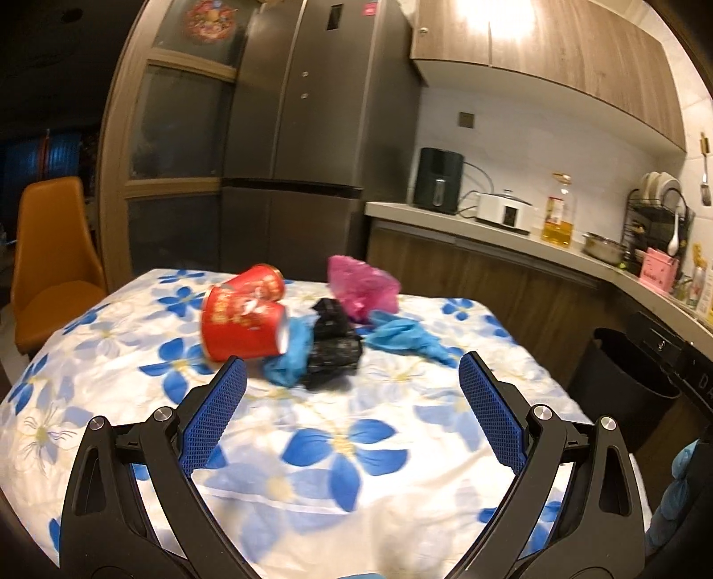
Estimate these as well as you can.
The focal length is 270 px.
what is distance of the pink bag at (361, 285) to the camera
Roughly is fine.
About 40 centimetres.
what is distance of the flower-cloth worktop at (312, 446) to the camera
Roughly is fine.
About 20 centimetres.
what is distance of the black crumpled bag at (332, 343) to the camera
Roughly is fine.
About 27 centimetres.
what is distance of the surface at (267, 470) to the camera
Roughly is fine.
About 16 centimetres.
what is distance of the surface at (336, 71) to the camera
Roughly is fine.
About 76 centimetres.
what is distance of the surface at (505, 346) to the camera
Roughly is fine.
About 41 centimetres.
